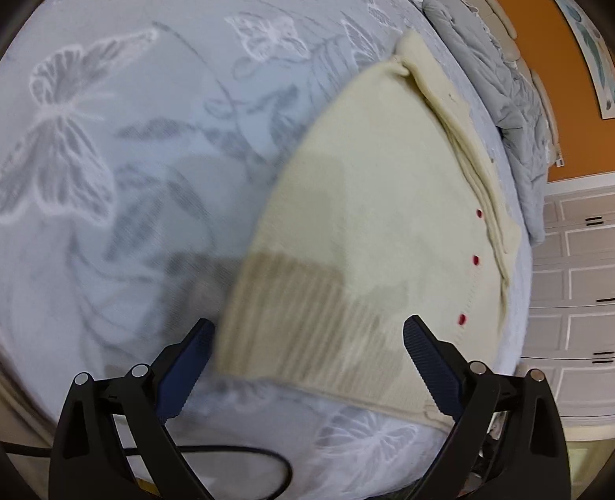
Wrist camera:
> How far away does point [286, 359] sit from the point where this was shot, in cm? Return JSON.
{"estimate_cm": 12.4}
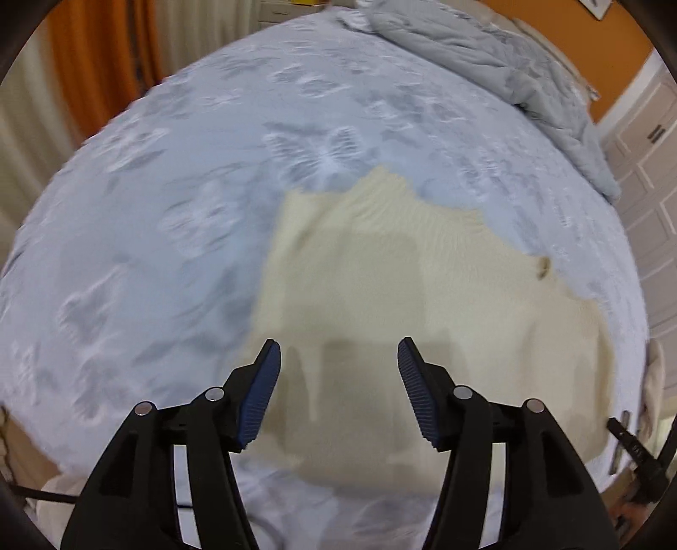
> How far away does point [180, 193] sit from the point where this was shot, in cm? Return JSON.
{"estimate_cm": 21.0}
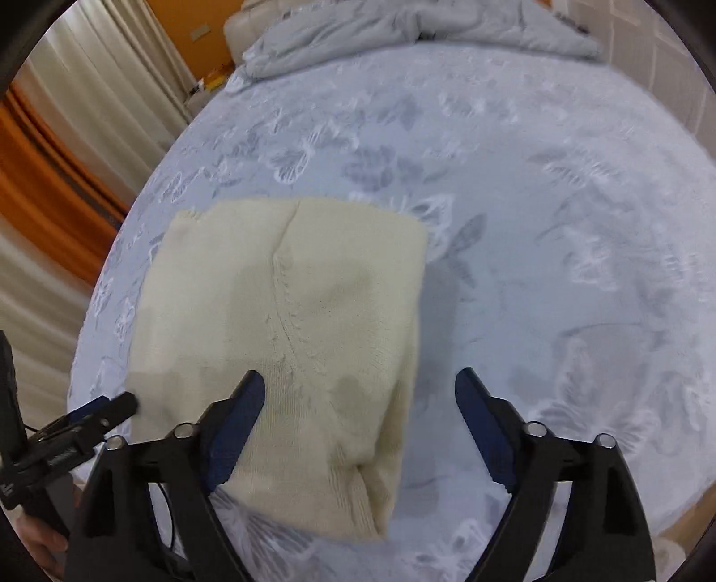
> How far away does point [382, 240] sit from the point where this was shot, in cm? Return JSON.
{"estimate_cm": 18.0}
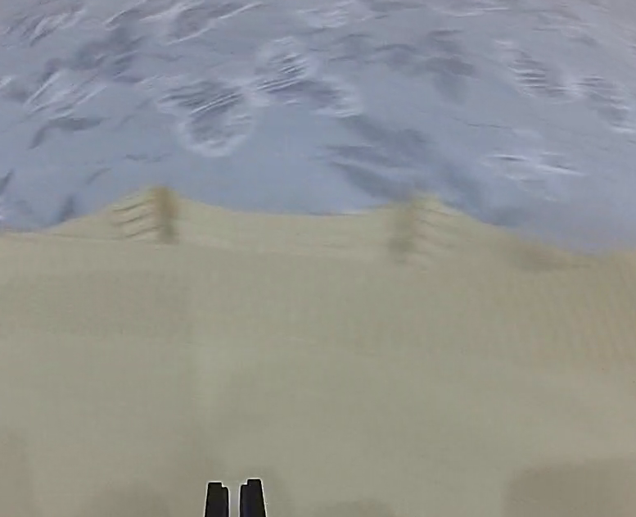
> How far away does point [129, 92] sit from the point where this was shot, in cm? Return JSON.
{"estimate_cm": 37.8}
